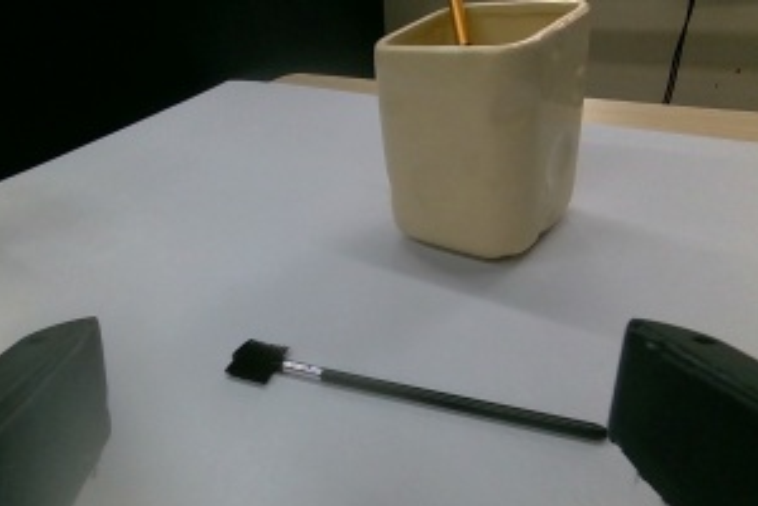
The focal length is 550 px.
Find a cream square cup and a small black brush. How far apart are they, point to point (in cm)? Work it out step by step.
Cream square cup: at (483, 122), depth ≈ 24.1 cm
Small black brush: at (405, 388), depth ≈ 22.9 cm
Difference in the image plane ≈ 12.1 cm
Depth difference = 24.1 - 22.9 = 1.2 cm
Straight-line distance = √(difference in the image plane² + depth difference²) = √(12.1² + 1.2²) = 12.2 cm
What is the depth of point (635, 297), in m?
0.251
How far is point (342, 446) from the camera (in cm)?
21.7
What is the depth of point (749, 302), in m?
0.234
